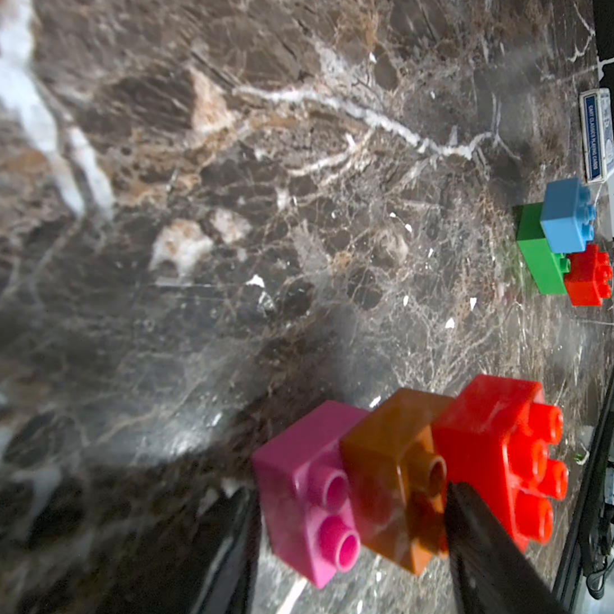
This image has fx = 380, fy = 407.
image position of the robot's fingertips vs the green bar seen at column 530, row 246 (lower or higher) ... lower
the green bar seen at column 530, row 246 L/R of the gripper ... right
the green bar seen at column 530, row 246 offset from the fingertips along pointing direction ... 183 millimetres
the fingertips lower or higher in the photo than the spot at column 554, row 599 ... higher
